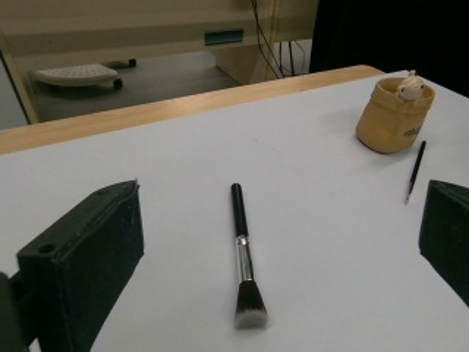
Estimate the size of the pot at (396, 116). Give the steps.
True size ≈ 10.4 cm
Edge pixels: (377, 152), (414, 72)
Size in pixels = √((414 - 377)² + (152 - 72)²) = 88 px
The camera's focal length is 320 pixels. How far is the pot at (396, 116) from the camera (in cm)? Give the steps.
Depth = focal length × true size / size in pixels = 320 × 10.4 / 88 = 37.8 cm
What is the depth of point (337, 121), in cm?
48.0
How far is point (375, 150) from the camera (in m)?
0.42
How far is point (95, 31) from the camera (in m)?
1.26
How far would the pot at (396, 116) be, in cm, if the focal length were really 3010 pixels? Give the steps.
Depth = focal length × true size / size in pixels = 3010 × 10.4 / 88 = 355.7 cm
